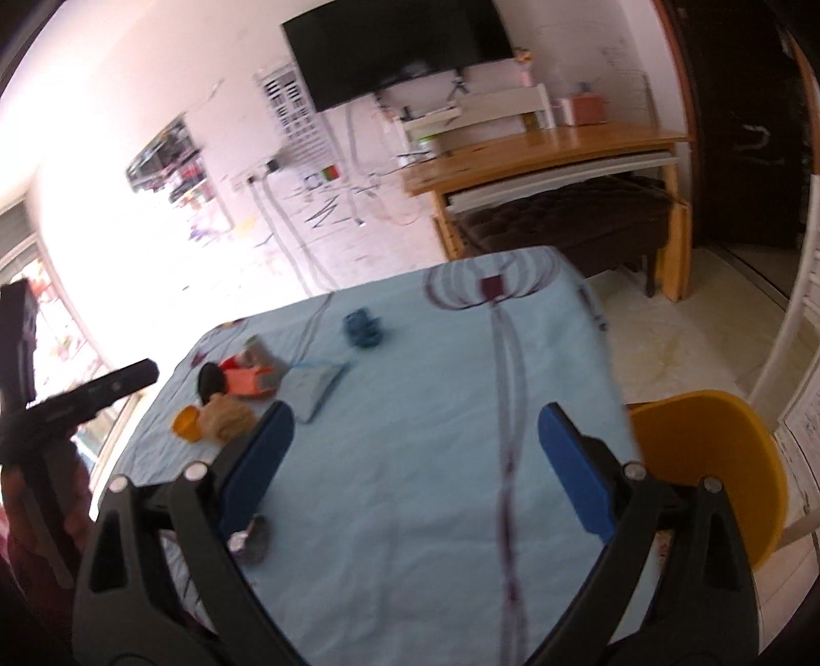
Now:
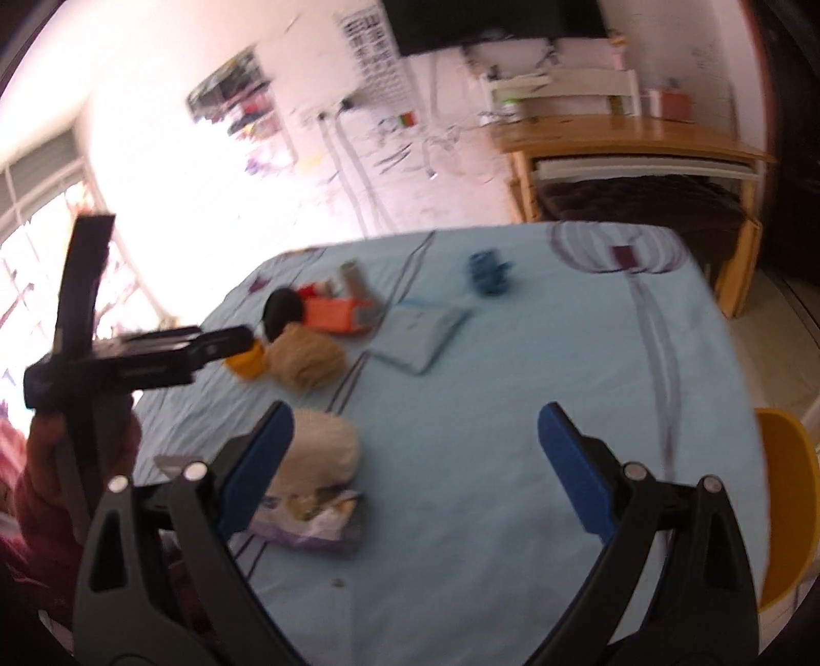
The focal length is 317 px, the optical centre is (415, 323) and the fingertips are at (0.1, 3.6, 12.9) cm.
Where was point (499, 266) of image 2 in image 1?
[370, 322]
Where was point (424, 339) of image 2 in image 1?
[309, 394]
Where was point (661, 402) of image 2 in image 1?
[505, 422]
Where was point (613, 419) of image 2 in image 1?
[455, 444]
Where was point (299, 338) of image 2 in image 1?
[219, 404]
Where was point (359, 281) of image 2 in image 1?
[262, 351]
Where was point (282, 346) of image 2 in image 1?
[208, 412]
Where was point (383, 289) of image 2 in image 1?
[287, 354]
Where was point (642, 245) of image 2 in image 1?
[514, 270]
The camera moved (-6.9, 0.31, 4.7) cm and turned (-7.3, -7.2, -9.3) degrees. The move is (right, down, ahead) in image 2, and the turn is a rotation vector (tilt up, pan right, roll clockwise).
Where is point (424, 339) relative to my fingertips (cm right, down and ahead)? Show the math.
Match in image 1: (309, 394)
Lens distortion: too large to triangulate
Depth by eye ≈ 21.7 cm
Right of the camera = (x − centre x) × depth / focal length = (424 − 415) × 21.7 / 317 = 0.6 cm
Down from the camera = (y − centre y) × depth / focal length = (339 − 323) × 21.7 / 317 = 1.1 cm
From the fingertips = (right, down, depth) − fingertips = (0.6, 1.1, 21.7) − (0.1, 3.6, 12.9) = (0.5, -2.5, 8.8) cm
Between the fingers? no
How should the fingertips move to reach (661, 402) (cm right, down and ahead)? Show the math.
Match in image 1: (505, 422)
Lens distortion: too large to triangulate
Depth by eye ≈ 13.2 cm
Right of the camera ≈ 13.7 cm
Down from the camera ≈ 4.4 cm
From the fingertips = (right, down, depth) − fingertips = (13.7, 4.4, 13.2) − (0.1, 3.6, 12.9) = (13.6, 0.8, 0.3) cm
Between the fingers? no
